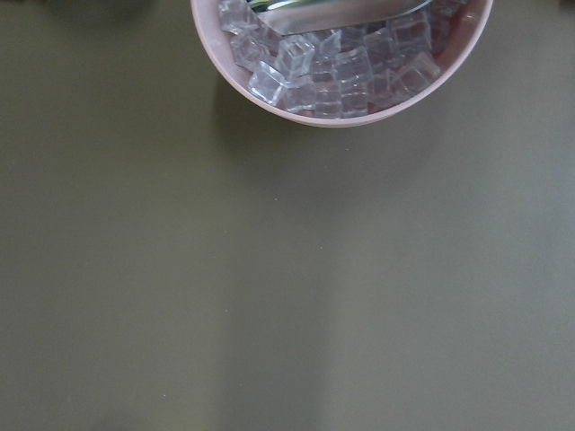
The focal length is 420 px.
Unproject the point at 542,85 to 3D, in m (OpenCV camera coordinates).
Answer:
(0.210, -0.107, 0.343)

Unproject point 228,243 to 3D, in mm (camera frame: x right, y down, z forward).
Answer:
(-54, 27, 373)

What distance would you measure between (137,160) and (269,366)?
22.4 cm

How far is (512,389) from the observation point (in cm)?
33.5

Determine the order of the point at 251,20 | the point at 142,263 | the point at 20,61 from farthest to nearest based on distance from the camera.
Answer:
1. the point at 20,61
2. the point at 142,263
3. the point at 251,20

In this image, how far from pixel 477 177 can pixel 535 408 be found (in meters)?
0.191

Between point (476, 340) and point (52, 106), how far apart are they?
44.2cm

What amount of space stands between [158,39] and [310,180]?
0.198 meters

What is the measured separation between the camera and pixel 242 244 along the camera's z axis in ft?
1.219

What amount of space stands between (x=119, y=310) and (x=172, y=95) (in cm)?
20.6

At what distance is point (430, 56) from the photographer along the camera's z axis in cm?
30.5

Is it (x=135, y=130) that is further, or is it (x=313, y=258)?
(x=135, y=130)

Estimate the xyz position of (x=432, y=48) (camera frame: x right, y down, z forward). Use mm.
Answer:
(108, -124, 311)

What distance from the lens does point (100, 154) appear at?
0.395 m

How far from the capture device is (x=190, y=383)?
372mm

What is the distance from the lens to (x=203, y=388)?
1.213 ft

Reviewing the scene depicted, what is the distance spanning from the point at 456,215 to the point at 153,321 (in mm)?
283

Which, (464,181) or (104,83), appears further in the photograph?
(104,83)

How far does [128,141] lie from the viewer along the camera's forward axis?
391mm

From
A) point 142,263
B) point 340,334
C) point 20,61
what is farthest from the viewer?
point 20,61

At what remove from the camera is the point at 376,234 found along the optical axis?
356mm

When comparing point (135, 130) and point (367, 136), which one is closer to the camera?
point (367, 136)

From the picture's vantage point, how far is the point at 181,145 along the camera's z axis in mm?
384
